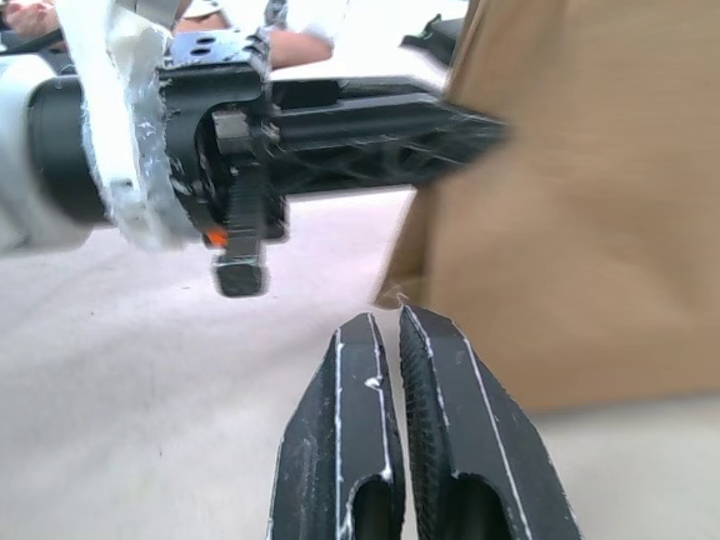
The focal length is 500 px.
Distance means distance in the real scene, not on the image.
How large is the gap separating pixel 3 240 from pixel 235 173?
73 mm

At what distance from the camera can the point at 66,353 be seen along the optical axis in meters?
0.215

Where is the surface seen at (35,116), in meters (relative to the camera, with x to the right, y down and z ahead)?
(-0.091, -0.043, 0.134)

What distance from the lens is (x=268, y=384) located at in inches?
7.79

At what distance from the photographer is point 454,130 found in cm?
15.0

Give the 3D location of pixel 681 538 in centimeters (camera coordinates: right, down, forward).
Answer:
(9.5, 7.9, 14.7)

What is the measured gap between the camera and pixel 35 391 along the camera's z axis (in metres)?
0.198

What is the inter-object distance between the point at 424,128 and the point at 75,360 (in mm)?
178

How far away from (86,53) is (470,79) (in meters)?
0.106

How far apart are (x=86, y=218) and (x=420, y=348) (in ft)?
0.405

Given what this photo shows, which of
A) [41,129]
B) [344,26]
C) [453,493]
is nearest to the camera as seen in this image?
[453,493]

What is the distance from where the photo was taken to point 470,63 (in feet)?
0.489

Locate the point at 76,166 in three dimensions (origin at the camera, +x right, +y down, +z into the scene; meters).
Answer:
(-0.082, -0.030, 0.138)

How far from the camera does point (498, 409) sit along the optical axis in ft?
0.223

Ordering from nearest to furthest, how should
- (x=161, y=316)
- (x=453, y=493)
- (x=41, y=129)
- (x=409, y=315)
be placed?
1. (x=453, y=493)
2. (x=409, y=315)
3. (x=41, y=129)
4. (x=161, y=316)

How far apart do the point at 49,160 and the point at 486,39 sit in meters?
0.130

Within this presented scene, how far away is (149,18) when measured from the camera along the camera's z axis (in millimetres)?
130

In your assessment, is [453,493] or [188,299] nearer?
[453,493]

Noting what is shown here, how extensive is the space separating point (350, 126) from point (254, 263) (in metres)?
0.056

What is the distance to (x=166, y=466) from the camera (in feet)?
0.557

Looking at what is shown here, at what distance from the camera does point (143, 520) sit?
0.507 ft

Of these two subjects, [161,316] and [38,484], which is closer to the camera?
[38,484]
